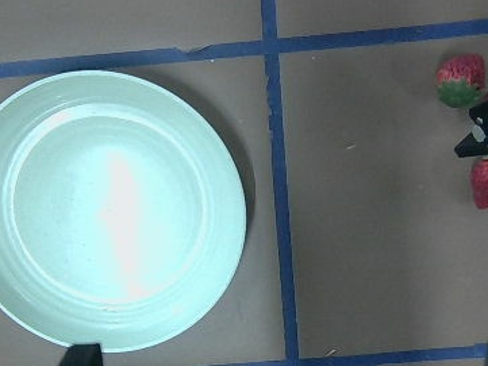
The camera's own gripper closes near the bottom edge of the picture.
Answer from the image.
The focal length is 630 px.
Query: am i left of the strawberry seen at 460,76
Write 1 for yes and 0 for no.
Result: 1
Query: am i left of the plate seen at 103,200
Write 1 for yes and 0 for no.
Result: 0
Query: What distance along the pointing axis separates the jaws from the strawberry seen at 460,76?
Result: Around 27.2 centimeters.
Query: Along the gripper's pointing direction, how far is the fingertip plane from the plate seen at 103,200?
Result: Around 28.7 centimeters.
